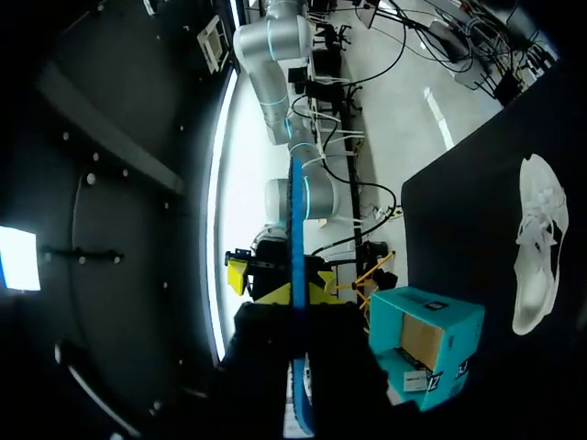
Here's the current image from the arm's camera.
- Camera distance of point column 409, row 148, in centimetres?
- 163.2 centimetres
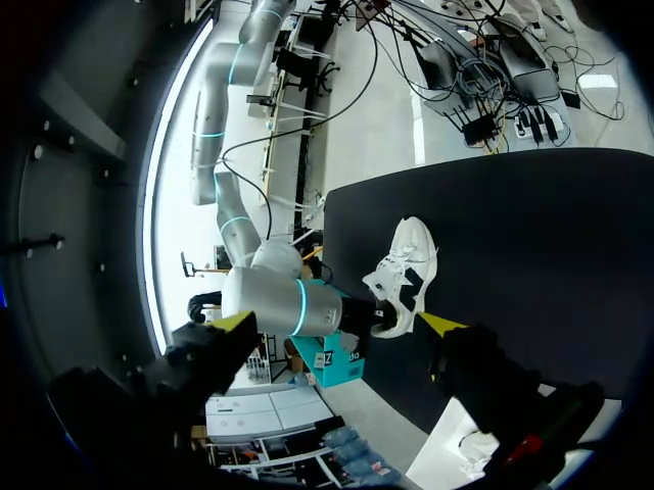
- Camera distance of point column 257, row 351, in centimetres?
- 302.0 centimetres
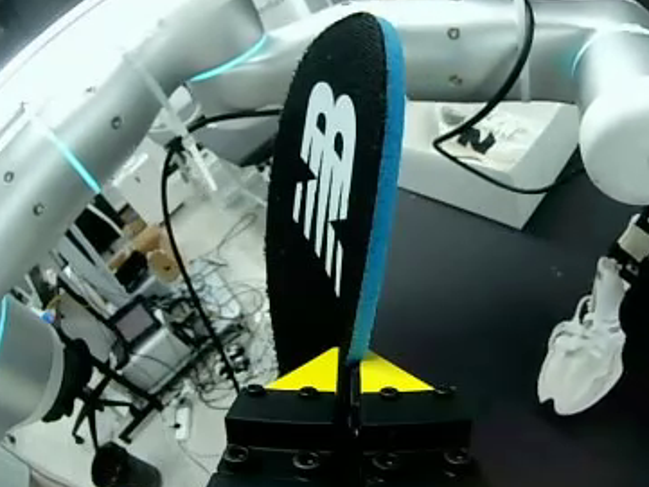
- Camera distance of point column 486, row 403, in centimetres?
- 46.8 centimetres
